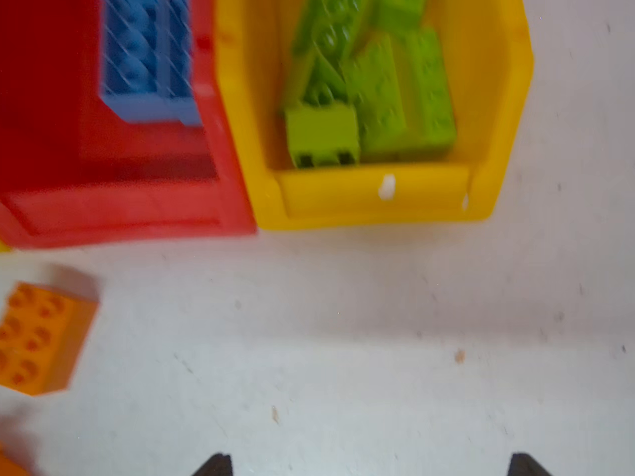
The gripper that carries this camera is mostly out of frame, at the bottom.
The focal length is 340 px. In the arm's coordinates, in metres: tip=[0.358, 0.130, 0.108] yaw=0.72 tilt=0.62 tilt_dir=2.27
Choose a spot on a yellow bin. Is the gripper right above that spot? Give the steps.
Yellow bin: at (496, 114)
Spot straight below the gripper: (361, 404)
Error right in the image ≈ 0.058 m
Error up in the image ≈ 0.122 m
Image right, in the arm's axes = (cos(yaw), sin(yaw)) = (cos(0.72), sin(0.72)) = (0.752, 0.659)
Image up, in the arm's axes = (-sin(yaw), cos(yaw)) = (-0.659, 0.752)
Move = error right × image right + error up × image up = 0.058 × (0.752, 0.659) + 0.122 × (-0.659, 0.752) = (-0.037, 0.130) m
Goal = tip + move = (0.358, 0.130) + (-0.037, 0.130) = (0.321, 0.260) m
Length of the move = √((-0.037)² + 0.130²) = 0.135 m
Lined up (within 0.02 m)? 0.135 ≥ 0.02, so no
